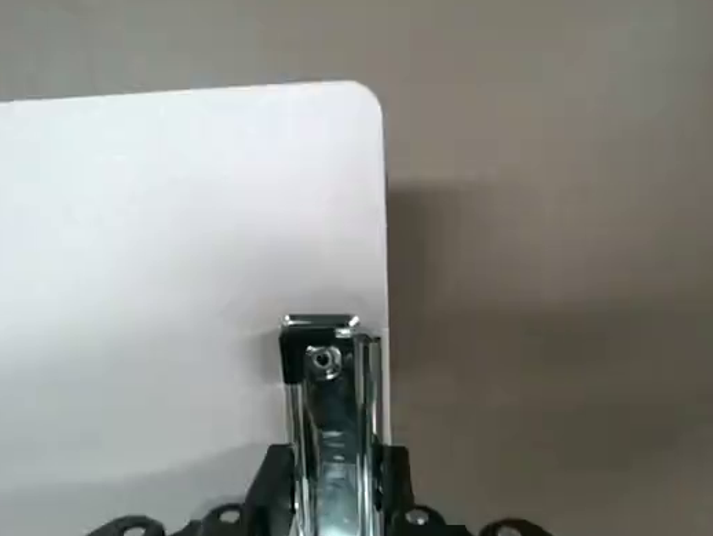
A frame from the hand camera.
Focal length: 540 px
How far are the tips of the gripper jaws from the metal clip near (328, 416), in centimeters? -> Roughly 2.1 cm.
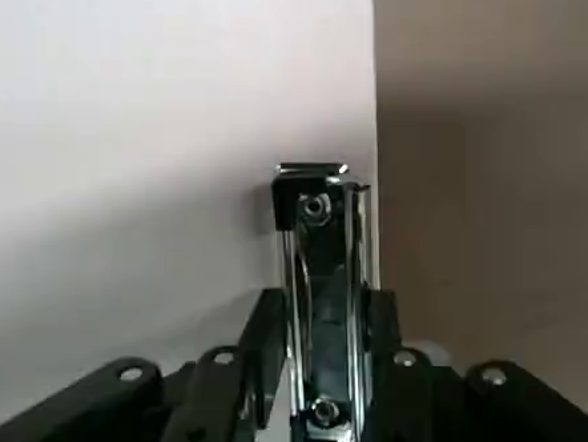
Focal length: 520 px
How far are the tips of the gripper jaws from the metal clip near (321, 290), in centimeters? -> Roughly 1.1 cm.
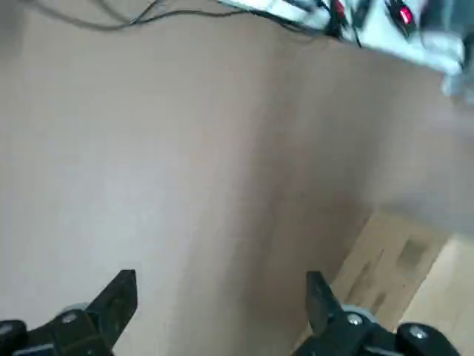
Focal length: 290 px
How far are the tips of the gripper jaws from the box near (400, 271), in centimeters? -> Roughly 42.8 cm.
